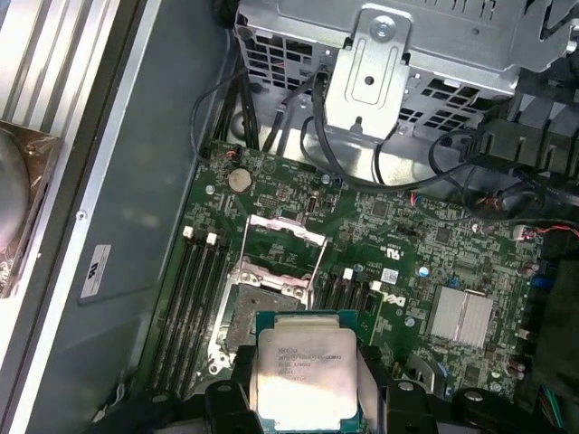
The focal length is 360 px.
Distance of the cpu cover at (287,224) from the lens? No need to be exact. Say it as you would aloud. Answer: three hundred six millimetres
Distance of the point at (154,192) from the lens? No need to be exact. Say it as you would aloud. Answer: two hundred forty-six millimetres
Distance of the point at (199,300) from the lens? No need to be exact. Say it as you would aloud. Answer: three hundred three millimetres
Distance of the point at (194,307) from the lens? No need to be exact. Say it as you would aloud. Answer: three hundred three millimetres
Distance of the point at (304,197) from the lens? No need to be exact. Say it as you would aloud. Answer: three hundred eleven millimetres
